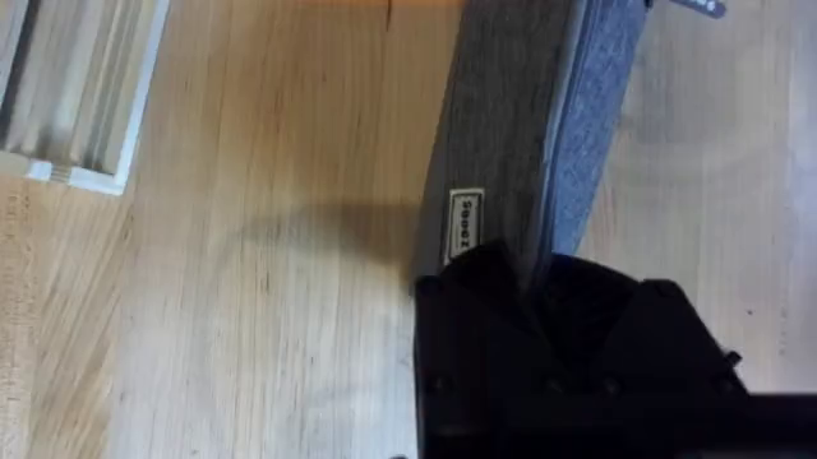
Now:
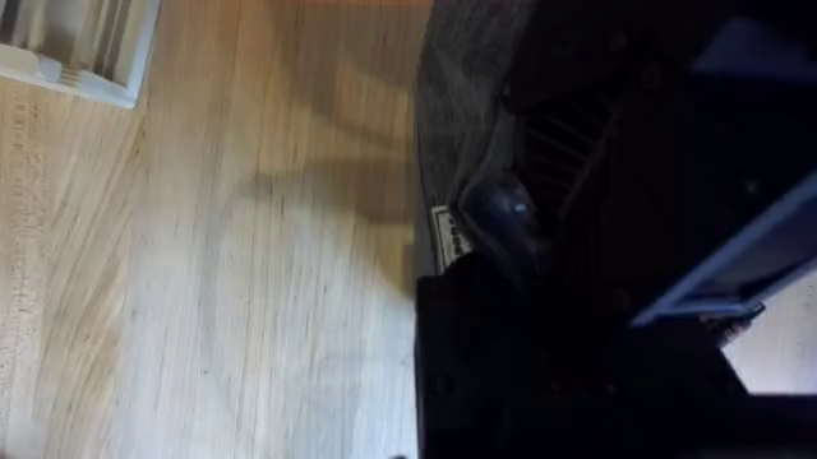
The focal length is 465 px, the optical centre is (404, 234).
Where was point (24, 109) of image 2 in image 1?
[16, 200]
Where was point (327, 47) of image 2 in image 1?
[306, 129]
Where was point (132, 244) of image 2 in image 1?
[120, 326]
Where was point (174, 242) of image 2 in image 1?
[162, 323]
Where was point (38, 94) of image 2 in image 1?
[30, 186]
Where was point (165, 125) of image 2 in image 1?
[152, 209]
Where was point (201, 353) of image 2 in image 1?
[190, 433]
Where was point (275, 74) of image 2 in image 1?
[257, 156]
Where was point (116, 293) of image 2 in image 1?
[105, 377]
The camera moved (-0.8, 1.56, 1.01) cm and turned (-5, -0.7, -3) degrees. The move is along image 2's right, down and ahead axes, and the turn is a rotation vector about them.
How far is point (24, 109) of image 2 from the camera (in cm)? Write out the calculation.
Match in image 1: (16, 200)
Lens distortion: small
Without the rotation = (16, 200) rotated by (5, 0.7, 3) degrees = (24, 139)
Disparity in y = 139 - 109 = 30 px
Pixels from centre = 139 - 234 = -95 px
Depth = (focal length · move down - pixels from centre · move ahead) / disparity = (465 · 1.56 - (-95) · 1.01) / 30 = (725.4 - (-95.95)) / 30 = 821.35 / 30 = 27.4 cm
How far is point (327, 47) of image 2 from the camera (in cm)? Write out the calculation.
Match in image 1: (306, 129)
Lens distortion: small
Without the rotation = (306, 129) rotated by (5, 0.7, 3) degrees = (316, 81)
Disparity in y = 81 - 47 = 34 px
Pixels from centre = 81 - 234 = -153 px
Depth = (focal length · move down - pixels from centre · move ahead) / disparity = (465 · 1.56 - (-153) · 1.01) / 34 = (725.4 - (-154.53)) / 34 = 879.93 / 34 = 25.9 cm
